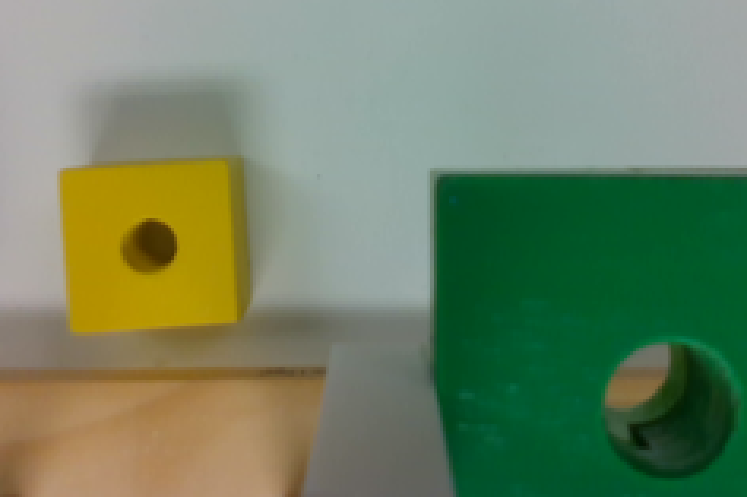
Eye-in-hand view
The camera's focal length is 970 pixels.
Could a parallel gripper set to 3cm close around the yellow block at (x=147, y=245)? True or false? False.
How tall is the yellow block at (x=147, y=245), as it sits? In this pose, the height of the yellow block at (x=147, y=245) is 2.9cm.
